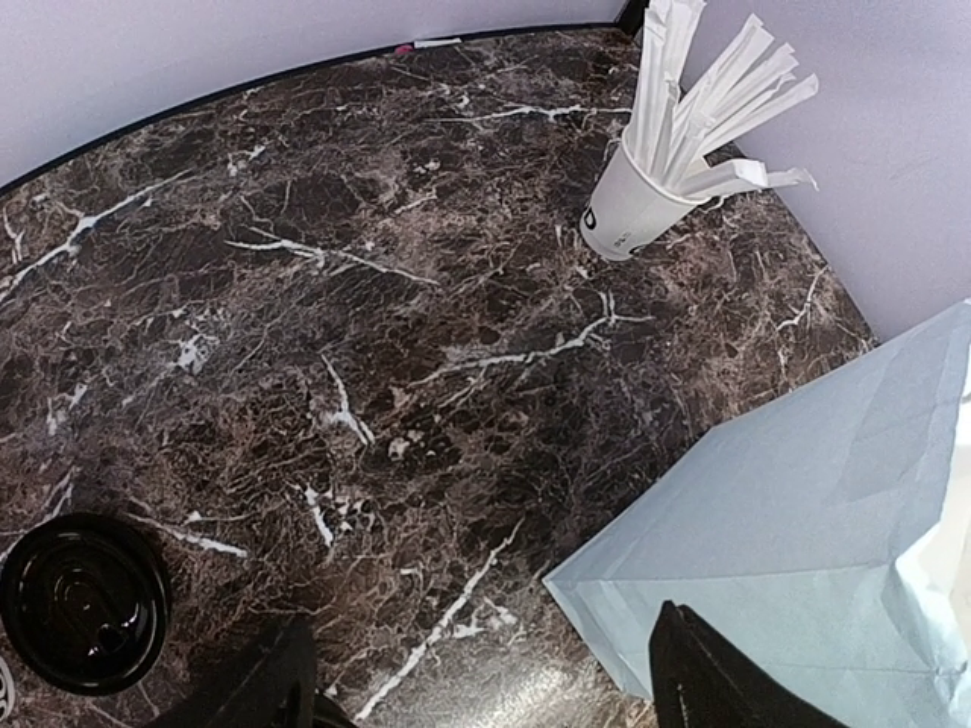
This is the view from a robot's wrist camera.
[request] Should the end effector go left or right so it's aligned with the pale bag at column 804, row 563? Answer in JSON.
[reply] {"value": "right"}
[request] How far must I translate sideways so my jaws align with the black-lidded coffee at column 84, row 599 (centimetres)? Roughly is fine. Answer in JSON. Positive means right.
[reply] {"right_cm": -20}
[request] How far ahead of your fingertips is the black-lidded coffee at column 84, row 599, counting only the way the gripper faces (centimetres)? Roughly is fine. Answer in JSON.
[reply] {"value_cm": 6}
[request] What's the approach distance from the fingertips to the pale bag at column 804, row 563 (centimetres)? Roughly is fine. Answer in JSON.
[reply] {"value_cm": 4}
